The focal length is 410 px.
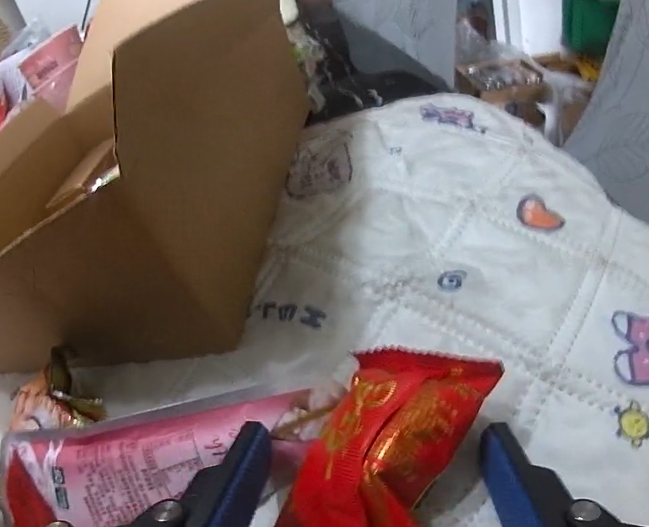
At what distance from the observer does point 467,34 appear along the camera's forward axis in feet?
5.511

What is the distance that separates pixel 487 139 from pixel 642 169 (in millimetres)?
297

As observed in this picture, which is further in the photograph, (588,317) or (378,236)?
(378,236)

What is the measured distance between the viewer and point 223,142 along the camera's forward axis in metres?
0.169

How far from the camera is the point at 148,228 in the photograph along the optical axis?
122 millimetres

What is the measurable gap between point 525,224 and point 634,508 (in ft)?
0.395

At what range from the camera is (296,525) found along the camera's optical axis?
0.316 ft

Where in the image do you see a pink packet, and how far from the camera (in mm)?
[131, 464], 113 mm

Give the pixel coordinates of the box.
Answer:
(117, 198)

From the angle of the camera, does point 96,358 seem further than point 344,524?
Yes

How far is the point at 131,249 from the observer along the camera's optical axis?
0.124m

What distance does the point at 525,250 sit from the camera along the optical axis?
0.150 metres

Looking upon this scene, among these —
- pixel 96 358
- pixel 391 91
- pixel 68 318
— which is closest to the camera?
pixel 68 318

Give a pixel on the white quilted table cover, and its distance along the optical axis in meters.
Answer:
(550, 299), 0.131 meters

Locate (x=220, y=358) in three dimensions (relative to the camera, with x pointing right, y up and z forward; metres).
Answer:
(-0.044, -0.038, 0.163)

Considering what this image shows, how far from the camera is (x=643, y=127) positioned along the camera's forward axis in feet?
1.123

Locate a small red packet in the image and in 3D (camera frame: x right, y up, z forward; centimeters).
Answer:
(383, 456), at (1.3, -4.5, 8.6)

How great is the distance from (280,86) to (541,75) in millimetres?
1522

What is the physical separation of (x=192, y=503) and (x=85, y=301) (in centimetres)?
10.0

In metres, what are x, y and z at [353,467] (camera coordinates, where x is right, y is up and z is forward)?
(0.006, -0.048, 0.088)

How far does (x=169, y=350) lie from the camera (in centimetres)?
16.7
